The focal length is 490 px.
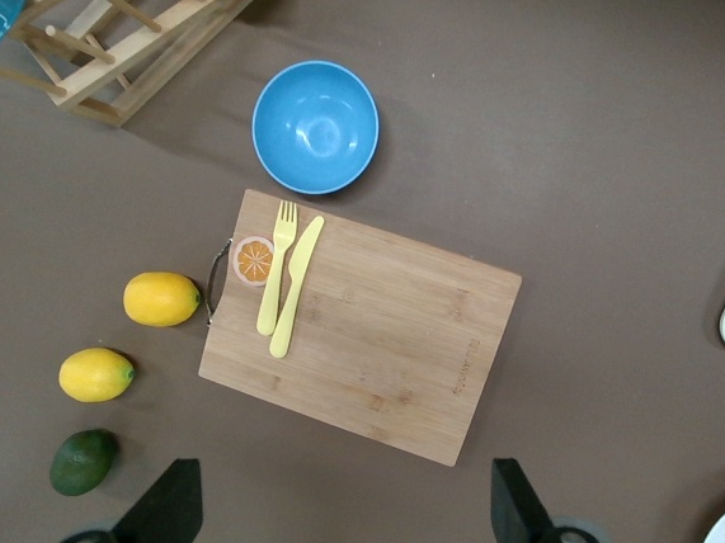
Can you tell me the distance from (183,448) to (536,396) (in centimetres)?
44.3

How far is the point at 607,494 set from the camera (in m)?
0.552

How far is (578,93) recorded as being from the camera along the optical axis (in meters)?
0.520

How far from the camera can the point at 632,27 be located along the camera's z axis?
506 mm

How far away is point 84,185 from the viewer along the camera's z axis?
0.617 meters

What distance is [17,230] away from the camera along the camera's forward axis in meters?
0.637

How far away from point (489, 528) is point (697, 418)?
269 mm

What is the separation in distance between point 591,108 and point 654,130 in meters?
0.070

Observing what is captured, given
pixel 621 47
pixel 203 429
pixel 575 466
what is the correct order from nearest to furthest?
pixel 621 47 < pixel 575 466 < pixel 203 429

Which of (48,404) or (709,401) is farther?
(48,404)

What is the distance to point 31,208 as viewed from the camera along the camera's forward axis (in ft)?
2.071

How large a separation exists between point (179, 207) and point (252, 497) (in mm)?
374

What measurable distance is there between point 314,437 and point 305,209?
0.903 ft

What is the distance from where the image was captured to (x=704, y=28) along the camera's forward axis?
1.627 ft

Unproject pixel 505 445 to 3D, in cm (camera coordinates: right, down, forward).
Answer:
(16.8, 20.5, 56.5)

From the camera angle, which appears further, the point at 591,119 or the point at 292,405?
the point at 292,405

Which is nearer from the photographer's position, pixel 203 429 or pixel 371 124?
pixel 371 124

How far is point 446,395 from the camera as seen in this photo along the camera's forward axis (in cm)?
56.0

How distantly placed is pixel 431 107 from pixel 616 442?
43.4 centimetres

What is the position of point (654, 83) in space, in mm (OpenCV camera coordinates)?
(307, -198, 508)

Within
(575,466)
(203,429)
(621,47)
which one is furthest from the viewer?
(203,429)

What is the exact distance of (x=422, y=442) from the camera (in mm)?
569

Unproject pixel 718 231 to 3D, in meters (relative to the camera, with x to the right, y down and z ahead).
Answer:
(0.380, -0.043, 0.510)
